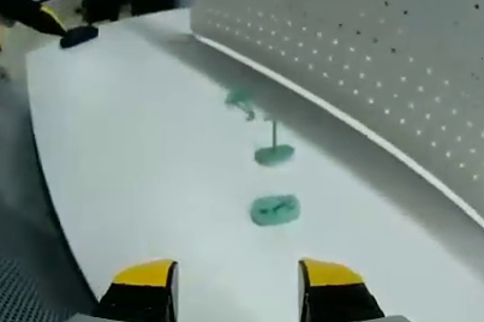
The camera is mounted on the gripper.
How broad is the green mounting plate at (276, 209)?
27 mm

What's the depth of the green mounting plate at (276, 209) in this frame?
218 mm

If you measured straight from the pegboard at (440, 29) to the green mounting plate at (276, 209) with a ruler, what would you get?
267 mm

